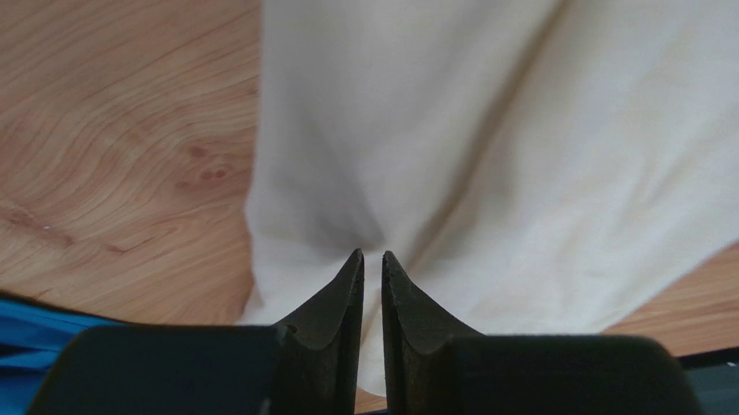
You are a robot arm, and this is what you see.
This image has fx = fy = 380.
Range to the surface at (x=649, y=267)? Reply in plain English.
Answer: 17.5 cm, roughly.
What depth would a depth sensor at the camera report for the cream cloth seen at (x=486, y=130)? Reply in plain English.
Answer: Looks like 12.8 cm.
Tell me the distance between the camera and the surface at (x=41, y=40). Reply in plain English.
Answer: About 10.6 cm from the camera.
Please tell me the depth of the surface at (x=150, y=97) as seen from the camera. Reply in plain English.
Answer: Roughly 11.9 cm from the viewpoint.
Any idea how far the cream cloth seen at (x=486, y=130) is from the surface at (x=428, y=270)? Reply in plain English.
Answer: Just about 7.5 cm.
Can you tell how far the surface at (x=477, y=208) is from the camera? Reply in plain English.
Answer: 15.1 cm, roughly.
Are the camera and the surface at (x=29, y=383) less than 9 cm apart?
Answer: no
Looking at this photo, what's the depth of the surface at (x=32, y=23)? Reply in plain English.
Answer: Roughly 10.3 cm.
